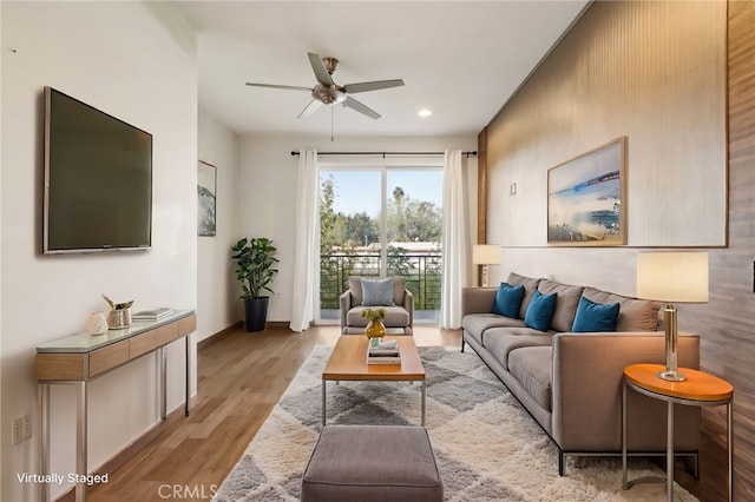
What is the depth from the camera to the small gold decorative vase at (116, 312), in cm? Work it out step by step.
Opposite edges: (109, 297), (109, 329)
Physical size across the view ~ 17.4 cm
Apparent size = 329 - 297 = 32 px
Focal length ~ 380 px
Depth = focal length * physical size / apparent size = 380 * 17.4 / 32 = 206.6 cm
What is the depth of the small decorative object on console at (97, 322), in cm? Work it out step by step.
Opposite edges: (97, 312), (97, 335)
Physical size across the view ~ 11.9 cm
Apparent size = 335 - 312 = 23 px
Depth = focal length * physical size / apparent size = 380 * 11.9 / 23 = 196.6 cm
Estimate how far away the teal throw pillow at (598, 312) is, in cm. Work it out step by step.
Opposite edges: (575, 314), (619, 314)
Physical size across the view ~ 28.3 cm
Apparent size = 619 - 575 = 44 px
Depth = focal length * physical size / apparent size = 380 * 28.3 / 44 = 244.4 cm
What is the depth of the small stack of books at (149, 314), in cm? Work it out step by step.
Opposite edges: (131, 318), (173, 311)
Physical size across the view ~ 26.6 cm
Apparent size = sqrt((173 - 131)**2 + (318 - 311)**2) = 43 px
Depth = focal length * physical size / apparent size = 380 * 26.6 / 43 = 235.1 cm
